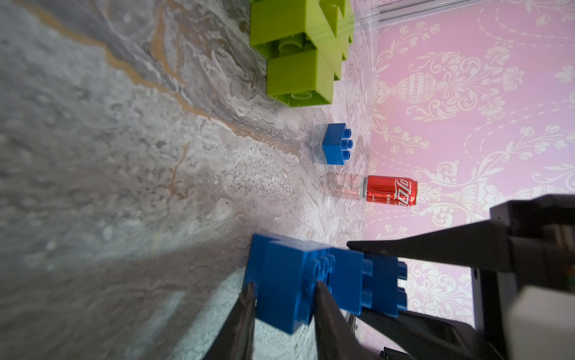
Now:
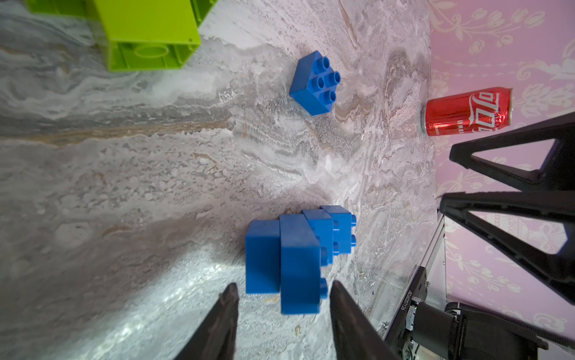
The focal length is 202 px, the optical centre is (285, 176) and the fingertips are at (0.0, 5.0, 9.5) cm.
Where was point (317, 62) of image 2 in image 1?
[345, 130]
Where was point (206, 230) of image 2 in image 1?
[276, 232]
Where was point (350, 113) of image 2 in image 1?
[340, 169]
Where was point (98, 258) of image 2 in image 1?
[228, 235]
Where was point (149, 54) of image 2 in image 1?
[298, 96]
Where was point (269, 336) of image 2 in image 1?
[283, 349]
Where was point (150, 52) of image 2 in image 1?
[300, 94]
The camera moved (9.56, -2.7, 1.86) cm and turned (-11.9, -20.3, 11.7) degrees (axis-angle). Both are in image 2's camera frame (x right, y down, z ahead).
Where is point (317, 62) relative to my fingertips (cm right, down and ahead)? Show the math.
In image 1: (345, 130)
Lens distortion: small
Without the rotation = (345, 130) rotated by (11.9, 20.3, -11.7) degrees = (427, 45)
Parallax in x = 427 - 317 = 110 px
Pixels from centre = 427 - 285 = 142 px
Depth = (focal length * move right - pixels from centre * move ahead) / parallax = (202 * 9.56 - 142 * 1.86) / 110 = (1931.12 - 264.12) / 110 = 1667 / 110 = 15.2 cm
Right of the camera ~ 2.4 cm
Down from the camera ~ -8.1 cm
Offset = (right, down, depth) - fingertips = (2.4, -8.1, 15.2) - (0.0, 5.0, 9.5) = (2.4, -13.1, 5.7) cm
Between the fingers? no
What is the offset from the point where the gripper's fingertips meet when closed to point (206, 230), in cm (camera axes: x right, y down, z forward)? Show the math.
In image 1: (276, 232)
Lens distortion: small
Without the rotation = (276, 232) rotated by (11.9, 20.3, -11.7) degrees = (356, 184)
Parallax in x = 356 - 206 = 150 px
Pixels from centre = 356 - 285 = 71 px
Depth = (focal length * move right - pixels from centre * move ahead) / parallax = (202 * 9.56 - 71 * 1.86) / 150 = (1931.12 - 132.06) / 150 = 1799.06 / 150 = 12.0 cm
Right of the camera ~ -4.7 cm
Down from the camera ~ 3.0 cm
Offset = (right, down, depth) - fingertips = (-4.7, 3.0, 12.0) - (0.0, 5.0, 9.5) = (-4.7, -2.0, 2.5) cm
Between the fingers? no
